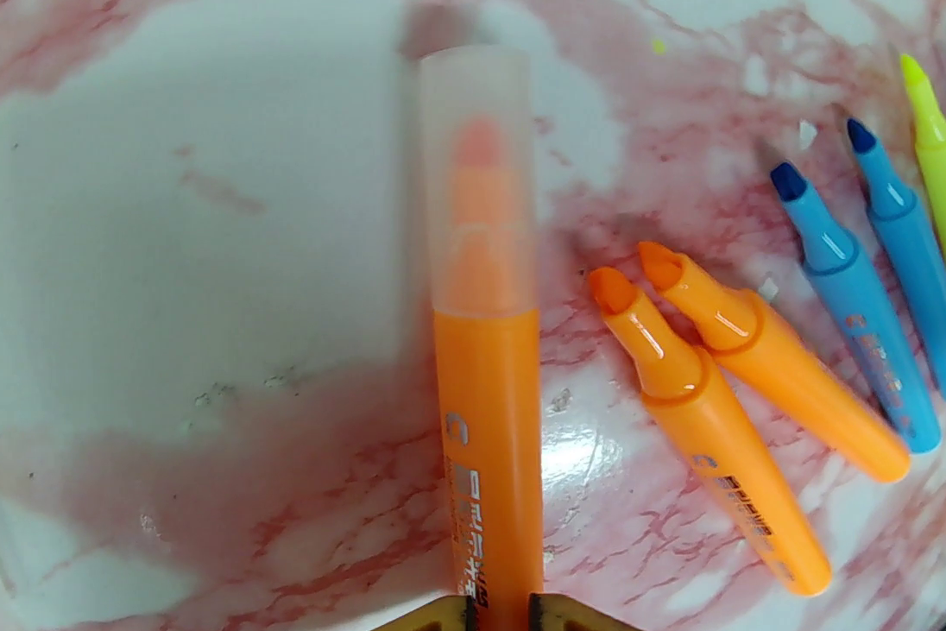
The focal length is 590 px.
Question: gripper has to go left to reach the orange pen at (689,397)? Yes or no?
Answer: no

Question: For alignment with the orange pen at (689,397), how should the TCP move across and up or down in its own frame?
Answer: You'd move 1.5 inches right and 1.2 inches up.

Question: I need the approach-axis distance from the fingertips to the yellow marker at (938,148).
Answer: Looks like 2.4 inches.

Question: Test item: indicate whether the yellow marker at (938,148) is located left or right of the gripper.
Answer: Hmm, right.

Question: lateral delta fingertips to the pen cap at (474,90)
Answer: That's 0.1 inches right.

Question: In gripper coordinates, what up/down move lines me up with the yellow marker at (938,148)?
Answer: The gripper should go 2.9 inches up.

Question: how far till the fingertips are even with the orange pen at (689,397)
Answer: 0.7 inches forward.

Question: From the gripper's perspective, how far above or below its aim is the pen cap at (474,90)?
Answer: You need 3.1 inches up.

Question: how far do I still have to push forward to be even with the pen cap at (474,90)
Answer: It's 0.8 inches.

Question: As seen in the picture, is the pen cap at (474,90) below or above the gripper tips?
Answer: In the picture, the pen cap at (474,90) is above the gripper tips.

